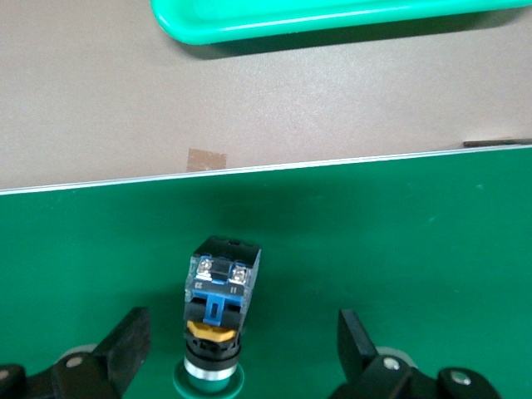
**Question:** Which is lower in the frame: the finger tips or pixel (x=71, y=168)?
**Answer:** The finger tips are lower in the frame.

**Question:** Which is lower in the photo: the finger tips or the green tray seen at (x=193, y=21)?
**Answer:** The finger tips are lower in the photo.

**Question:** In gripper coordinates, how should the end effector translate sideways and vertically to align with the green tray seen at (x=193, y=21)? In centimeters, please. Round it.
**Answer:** It's 4cm left and 17cm up in the gripper's frame.

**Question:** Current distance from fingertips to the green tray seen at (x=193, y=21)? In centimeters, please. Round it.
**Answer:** Estimated at 19cm.

